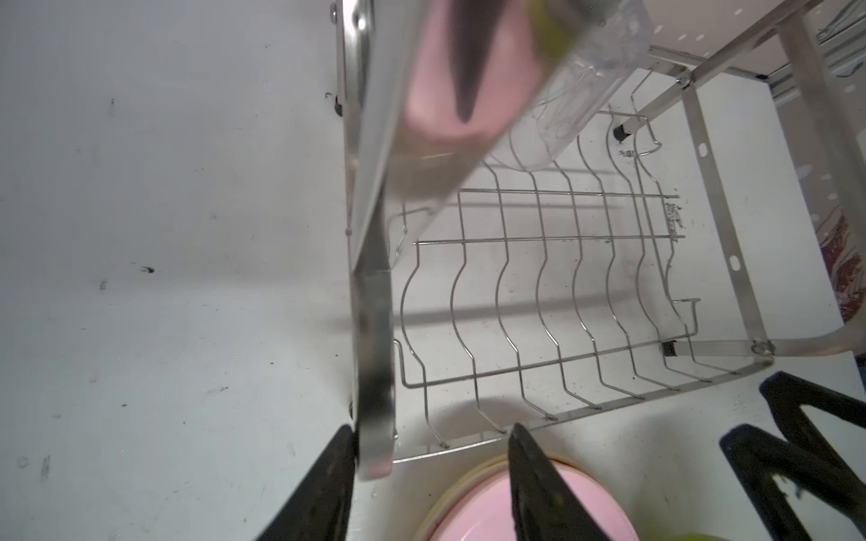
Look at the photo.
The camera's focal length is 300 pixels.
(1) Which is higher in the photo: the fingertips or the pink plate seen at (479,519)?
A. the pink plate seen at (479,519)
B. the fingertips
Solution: B.
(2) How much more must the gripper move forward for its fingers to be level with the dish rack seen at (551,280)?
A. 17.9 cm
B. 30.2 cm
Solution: A.
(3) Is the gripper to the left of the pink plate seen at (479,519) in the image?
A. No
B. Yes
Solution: B.
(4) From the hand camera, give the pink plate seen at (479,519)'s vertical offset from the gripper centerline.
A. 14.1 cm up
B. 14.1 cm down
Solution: B.
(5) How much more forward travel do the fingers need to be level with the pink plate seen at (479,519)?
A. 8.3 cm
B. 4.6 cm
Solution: B.
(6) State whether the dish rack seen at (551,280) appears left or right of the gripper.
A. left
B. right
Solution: B.
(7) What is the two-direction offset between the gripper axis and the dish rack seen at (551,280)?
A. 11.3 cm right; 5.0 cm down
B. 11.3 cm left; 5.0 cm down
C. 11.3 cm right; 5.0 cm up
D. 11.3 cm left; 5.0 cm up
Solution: A.
